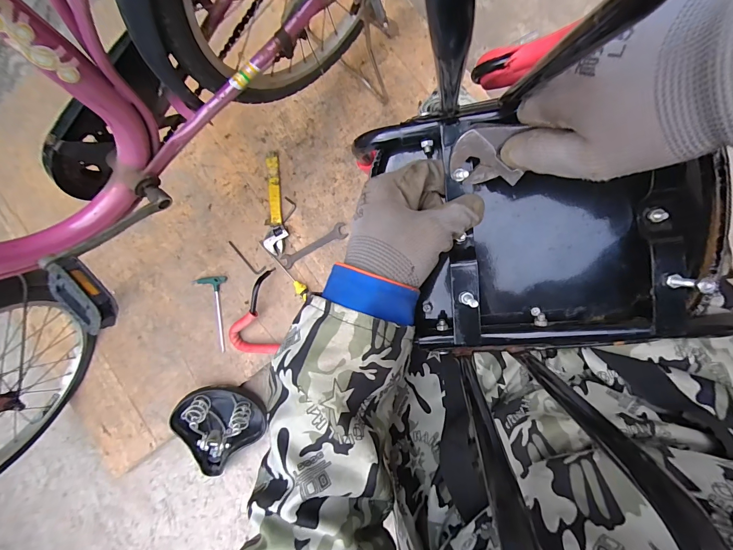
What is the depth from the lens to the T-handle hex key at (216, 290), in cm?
85.4
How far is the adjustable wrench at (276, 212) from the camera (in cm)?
82.4
